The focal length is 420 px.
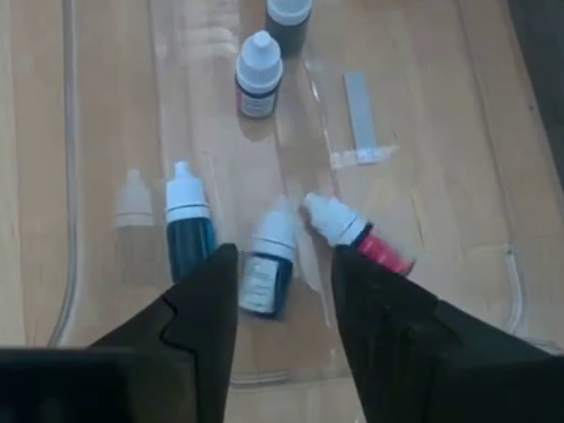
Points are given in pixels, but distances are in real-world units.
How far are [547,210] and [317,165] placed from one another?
9.7cm

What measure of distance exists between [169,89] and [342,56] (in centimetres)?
7.9

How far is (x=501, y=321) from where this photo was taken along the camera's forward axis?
0.177 m

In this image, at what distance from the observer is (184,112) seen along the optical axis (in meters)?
0.180

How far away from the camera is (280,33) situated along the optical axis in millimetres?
166

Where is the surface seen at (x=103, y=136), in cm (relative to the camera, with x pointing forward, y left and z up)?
(17.5, 7.7, 3.3)

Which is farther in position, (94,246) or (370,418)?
(94,246)

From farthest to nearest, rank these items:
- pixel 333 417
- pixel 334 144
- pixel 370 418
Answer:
pixel 334 144
pixel 333 417
pixel 370 418

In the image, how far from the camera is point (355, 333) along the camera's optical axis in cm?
9.2

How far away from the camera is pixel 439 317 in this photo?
0.239 feet

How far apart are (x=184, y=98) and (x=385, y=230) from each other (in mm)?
103

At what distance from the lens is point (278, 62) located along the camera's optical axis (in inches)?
5.85

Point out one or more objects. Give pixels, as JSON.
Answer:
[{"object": "clear tray", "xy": [68, 231]}]

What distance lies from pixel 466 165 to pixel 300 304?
92 mm

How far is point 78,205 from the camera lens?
170 millimetres

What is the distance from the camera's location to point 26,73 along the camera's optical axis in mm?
177

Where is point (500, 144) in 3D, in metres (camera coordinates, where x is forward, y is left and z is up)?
(0.189, -0.093, 0.029)

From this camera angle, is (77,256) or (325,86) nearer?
(77,256)
